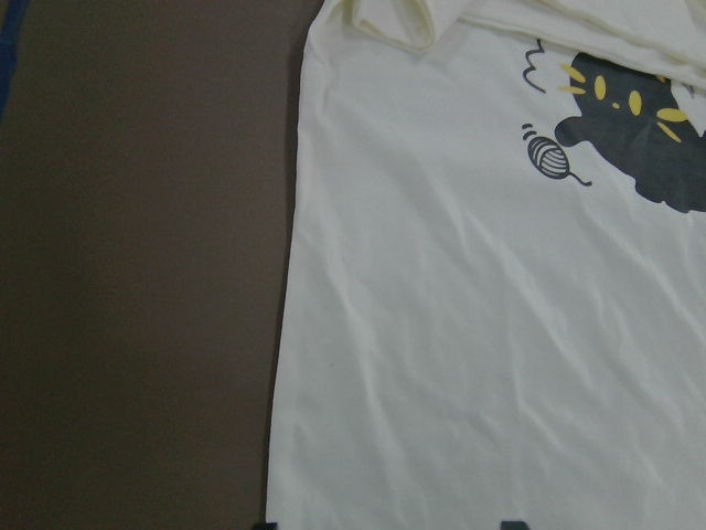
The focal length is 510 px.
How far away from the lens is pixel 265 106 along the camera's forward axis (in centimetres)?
25.2

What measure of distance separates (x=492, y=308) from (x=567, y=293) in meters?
0.05

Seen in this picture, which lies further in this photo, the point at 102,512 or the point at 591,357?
the point at 591,357

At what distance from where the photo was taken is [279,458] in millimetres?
223

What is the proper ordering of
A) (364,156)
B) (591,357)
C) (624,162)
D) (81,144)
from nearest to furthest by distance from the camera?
1. (81,144)
2. (364,156)
3. (591,357)
4. (624,162)

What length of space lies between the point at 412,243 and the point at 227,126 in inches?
4.25

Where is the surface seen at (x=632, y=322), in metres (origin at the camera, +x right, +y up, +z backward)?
(0.165, -0.033, -0.304)

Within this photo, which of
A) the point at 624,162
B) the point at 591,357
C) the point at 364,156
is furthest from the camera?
the point at 624,162

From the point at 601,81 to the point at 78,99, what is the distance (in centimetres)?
31.3

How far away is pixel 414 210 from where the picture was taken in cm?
27.2

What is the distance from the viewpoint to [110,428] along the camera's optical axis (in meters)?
0.20

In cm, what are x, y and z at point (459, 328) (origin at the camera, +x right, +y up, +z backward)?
(5.5, -3.1, -26.6)

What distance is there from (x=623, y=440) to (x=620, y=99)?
0.714 ft

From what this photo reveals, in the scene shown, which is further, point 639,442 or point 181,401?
point 639,442

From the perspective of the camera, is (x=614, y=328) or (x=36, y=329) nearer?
(x=36, y=329)

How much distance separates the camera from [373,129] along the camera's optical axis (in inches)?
10.77

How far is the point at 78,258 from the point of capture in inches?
8.26

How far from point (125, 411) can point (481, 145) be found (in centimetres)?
22.8

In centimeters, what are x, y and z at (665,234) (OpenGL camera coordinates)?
(19.7, 2.1, -32.3)

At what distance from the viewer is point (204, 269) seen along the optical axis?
0.729 feet

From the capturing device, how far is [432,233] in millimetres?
273

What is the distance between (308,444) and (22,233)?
14.8cm

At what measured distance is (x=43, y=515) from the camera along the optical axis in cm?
18.9
